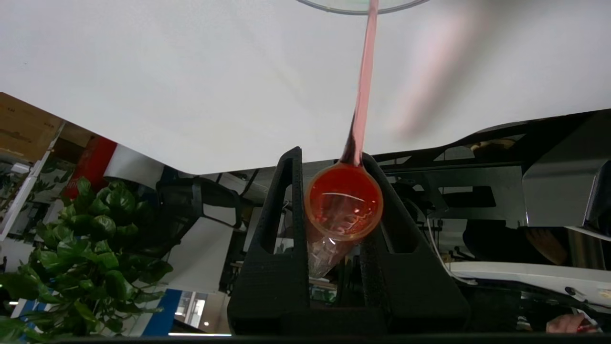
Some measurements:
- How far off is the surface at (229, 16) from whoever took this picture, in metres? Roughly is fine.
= 0.18
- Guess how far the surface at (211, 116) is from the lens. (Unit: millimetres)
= 303
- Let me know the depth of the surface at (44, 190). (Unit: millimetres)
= 3160
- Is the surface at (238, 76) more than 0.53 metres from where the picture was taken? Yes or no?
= no
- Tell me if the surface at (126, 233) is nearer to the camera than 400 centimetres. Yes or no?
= yes
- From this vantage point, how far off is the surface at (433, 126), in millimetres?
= 242
